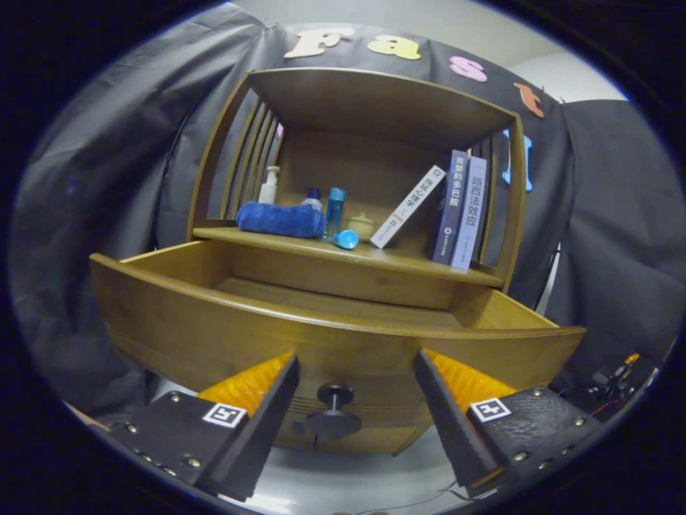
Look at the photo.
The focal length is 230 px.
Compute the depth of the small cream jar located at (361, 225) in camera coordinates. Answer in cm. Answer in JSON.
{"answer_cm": 55.5}
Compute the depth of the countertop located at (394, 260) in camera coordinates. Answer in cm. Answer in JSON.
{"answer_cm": 36.3}
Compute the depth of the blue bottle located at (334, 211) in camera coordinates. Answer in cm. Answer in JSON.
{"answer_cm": 57.9}
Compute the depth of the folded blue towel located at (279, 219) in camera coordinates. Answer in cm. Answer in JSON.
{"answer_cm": 41.5}
